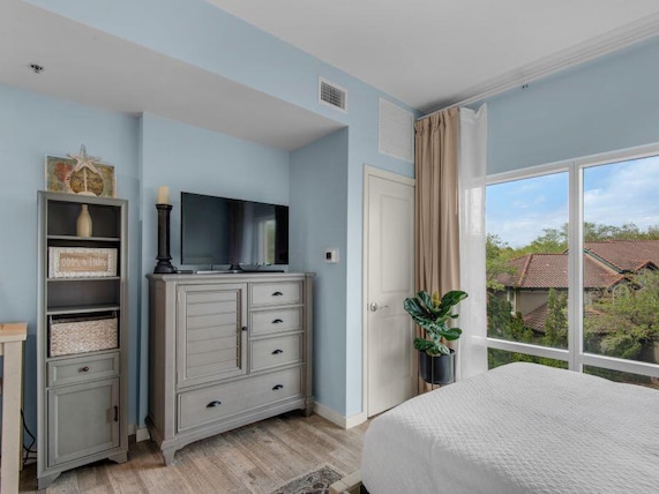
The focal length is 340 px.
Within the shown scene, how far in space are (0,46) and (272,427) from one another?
2917 mm

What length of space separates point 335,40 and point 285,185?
1382 mm

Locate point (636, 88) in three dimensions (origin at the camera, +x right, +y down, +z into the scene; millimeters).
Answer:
(2031, -1052, 2326)

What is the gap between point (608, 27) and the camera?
224 centimetres

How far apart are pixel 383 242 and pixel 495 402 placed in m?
1.70

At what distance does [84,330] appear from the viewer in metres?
2.05

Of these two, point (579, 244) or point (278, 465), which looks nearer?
point (278, 465)

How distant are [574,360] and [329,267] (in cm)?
197

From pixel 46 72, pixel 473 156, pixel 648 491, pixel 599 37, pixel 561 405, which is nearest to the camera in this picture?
pixel 648 491

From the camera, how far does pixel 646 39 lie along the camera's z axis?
2252 millimetres

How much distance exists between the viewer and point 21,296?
84.1 inches

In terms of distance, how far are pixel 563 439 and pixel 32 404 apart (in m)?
2.91

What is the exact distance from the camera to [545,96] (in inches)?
107

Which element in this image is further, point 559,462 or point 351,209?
point 351,209

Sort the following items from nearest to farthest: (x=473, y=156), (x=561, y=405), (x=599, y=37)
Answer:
(x=561, y=405), (x=599, y=37), (x=473, y=156)

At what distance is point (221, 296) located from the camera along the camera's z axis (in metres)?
2.40

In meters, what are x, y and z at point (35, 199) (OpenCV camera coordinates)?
(-1.95, -0.32, 2.21)

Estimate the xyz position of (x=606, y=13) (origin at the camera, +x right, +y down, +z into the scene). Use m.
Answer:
(1.67, -1.41, 2.12)

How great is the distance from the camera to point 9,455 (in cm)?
169

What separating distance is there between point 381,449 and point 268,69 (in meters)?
2.23

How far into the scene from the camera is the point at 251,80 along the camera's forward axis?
7.04 feet

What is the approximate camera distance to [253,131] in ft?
9.36
